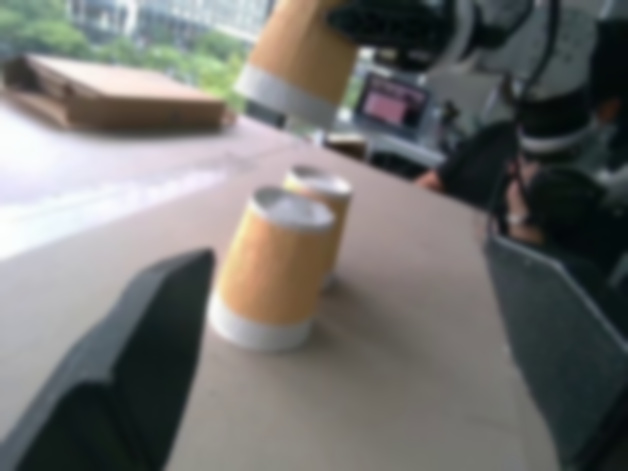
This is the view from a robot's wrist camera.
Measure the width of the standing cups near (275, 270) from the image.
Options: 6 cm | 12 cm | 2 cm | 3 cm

6 cm

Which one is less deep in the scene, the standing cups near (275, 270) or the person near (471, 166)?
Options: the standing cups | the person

the standing cups

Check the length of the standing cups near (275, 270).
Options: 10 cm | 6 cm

10 cm

